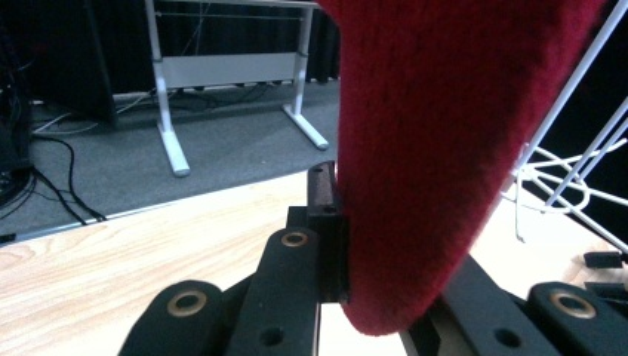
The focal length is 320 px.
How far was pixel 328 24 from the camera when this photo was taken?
2.268 metres

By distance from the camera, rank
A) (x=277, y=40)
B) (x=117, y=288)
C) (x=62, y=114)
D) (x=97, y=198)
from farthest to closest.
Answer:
(x=277, y=40) → (x=62, y=114) → (x=97, y=198) → (x=117, y=288)

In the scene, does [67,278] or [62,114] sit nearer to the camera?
[67,278]

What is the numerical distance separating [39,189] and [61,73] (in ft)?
1.657

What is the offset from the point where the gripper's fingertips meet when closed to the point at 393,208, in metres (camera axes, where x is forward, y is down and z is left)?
(-0.047, 0.004, -0.006)

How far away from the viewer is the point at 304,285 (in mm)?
61

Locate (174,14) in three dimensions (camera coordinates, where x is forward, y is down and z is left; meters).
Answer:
(1.506, -0.774, 0.661)

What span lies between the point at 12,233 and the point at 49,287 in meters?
1.027

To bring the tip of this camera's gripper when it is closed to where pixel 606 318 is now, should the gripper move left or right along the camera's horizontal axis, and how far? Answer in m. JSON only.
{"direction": "right", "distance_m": 0.039}

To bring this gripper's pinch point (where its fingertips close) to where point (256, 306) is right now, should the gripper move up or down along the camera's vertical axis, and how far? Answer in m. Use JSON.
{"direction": "down", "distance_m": 0.020}

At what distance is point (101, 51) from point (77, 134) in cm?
53.9

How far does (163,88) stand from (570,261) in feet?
5.141

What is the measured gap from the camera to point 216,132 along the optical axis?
68.61 inches

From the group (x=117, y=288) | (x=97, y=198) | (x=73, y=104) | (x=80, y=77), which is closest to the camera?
(x=117, y=288)

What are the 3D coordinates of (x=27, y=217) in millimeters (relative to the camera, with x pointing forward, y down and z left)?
(1126, 137, 1012)

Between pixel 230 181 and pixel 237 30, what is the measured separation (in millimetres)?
939

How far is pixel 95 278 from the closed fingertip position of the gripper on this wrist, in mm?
359

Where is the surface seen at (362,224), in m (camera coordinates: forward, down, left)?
(0.079, 0.011, -0.012)

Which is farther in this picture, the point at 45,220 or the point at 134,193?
the point at 134,193

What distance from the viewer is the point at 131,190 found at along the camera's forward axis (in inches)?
51.34

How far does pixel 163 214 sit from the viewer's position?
1.430 ft

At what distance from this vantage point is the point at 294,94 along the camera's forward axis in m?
1.923

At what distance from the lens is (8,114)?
4.138 feet

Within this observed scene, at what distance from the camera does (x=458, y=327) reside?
5.3 cm

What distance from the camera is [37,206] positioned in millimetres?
1167

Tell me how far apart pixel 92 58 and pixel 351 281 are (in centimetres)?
152.7
